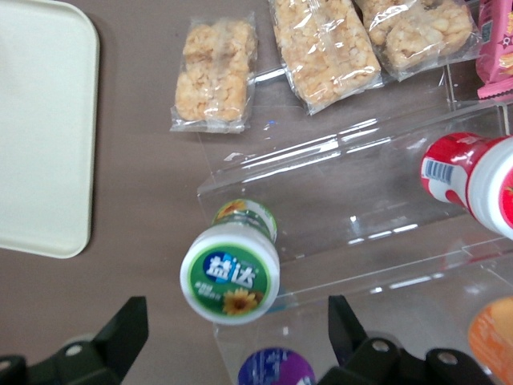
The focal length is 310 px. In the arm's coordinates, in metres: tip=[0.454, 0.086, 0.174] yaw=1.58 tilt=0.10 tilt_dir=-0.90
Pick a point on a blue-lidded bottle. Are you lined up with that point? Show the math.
Blue-lidded bottle: pixel (274, 368)
Where the gripper would land: (244, 286)
Error right in the image ≈ 0.015 m
Error up in the image ≈ -0.055 m
Image right, in the arm's axes = (cos(yaw), sin(yaw)) = (cos(1.58), sin(1.58)) = (-0.009, 1.000)
Image up, in the arm's axes = (-sin(yaw), cos(yaw)) = (-1.000, -0.009)
Move = error right × image right + error up × image up = 0.015 × (-0.009, 1.000) + (-0.055) × (-1.000, -0.009) = (0.055, 0.015) m
New position = tip + move = (0.454, 0.086) + (0.055, 0.015) = (0.509, 0.101) m
Length of the move = √(0.055² + 0.015²) = 0.057 m
Lined up (within 0.02 m)? 0.057 ≥ 0.02, so no
